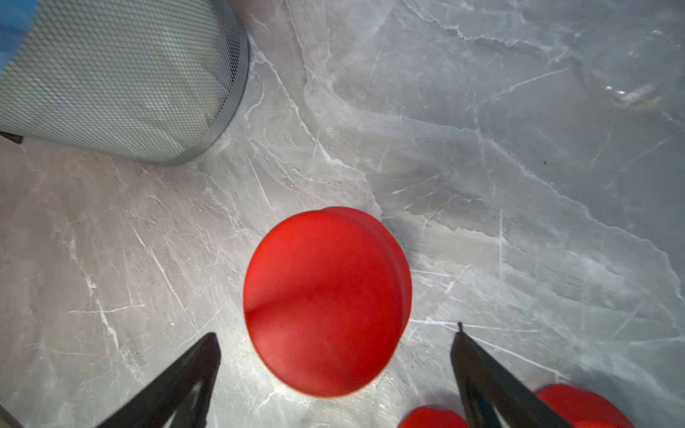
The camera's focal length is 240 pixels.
In a straight line, how far is the red lid seen at (x=326, y=296) from the fingertips? [centimetres] Round it. Answer in JSON.
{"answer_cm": 2}
